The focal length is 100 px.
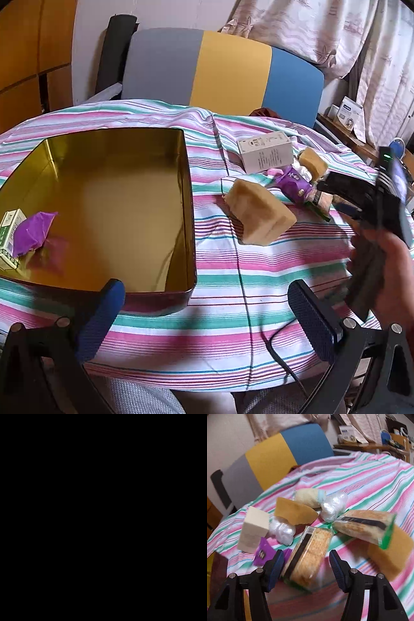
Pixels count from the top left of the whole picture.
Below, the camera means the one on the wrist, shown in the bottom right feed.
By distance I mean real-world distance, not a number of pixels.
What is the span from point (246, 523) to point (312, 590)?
0.147m

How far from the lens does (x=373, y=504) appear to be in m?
0.180

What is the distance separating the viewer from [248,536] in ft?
0.514

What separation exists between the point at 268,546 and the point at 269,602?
0.096 metres

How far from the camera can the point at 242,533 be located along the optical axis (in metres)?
0.149

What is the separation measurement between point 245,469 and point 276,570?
3.047 ft

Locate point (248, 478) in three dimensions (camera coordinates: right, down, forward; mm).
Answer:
(-547, -363, 697)

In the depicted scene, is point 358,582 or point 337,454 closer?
point 358,582

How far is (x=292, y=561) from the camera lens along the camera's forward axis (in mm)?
123

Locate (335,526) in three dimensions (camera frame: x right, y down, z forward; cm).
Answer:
(4.2, 1.5, 15.6)

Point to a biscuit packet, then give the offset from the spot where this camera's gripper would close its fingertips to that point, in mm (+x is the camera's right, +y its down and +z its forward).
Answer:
(308,554), offset (2, 3, 0)

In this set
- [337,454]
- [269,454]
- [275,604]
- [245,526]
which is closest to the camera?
[275,604]

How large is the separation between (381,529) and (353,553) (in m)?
0.060

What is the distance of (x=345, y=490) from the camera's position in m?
0.237

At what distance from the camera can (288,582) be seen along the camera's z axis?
110mm

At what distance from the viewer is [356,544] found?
0.445 ft

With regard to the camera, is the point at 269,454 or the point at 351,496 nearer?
the point at 351,496

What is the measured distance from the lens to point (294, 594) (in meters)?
0.105
